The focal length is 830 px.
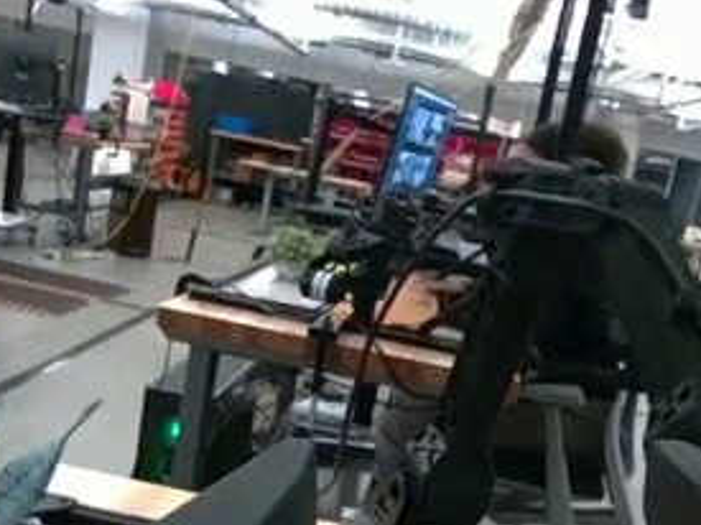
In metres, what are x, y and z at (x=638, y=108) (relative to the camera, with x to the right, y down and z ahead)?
(1.822, -0.969, 5.169)

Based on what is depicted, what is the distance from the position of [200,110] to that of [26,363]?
2.409 metres

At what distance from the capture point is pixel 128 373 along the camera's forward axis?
12.638ft

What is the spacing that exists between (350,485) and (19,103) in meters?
3.983

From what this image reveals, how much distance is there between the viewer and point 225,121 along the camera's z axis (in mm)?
5635

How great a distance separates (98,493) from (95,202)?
200.52 inches

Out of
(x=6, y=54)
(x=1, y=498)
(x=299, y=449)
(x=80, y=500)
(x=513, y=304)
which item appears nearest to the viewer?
(x=299, y=449)

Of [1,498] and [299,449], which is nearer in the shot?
[299,449]

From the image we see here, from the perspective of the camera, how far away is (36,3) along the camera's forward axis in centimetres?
558.3

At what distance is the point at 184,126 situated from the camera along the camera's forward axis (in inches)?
222.43

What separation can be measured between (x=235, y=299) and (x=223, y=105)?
3906mm

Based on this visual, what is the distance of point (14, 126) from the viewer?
558.3cm

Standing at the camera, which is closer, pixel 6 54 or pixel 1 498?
pixel 1 498

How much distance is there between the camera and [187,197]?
223.89 inches

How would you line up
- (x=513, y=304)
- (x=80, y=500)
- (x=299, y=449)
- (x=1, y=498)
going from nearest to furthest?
(x=299, y=449), (x=1, y=498), (x=513, y=304), (x=80, y=500)

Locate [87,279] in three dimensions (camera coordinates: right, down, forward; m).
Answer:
(-1.627, 0.116, 5.322)

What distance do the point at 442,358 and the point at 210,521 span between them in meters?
1.676

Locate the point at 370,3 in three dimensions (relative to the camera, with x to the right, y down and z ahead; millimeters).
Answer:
(142, -1598, 5307)

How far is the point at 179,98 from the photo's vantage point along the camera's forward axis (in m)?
5.532

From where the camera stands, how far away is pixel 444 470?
66.3 centimetres

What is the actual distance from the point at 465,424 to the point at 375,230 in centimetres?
120.6

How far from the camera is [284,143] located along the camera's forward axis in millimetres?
5599

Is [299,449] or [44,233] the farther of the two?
[44,233]
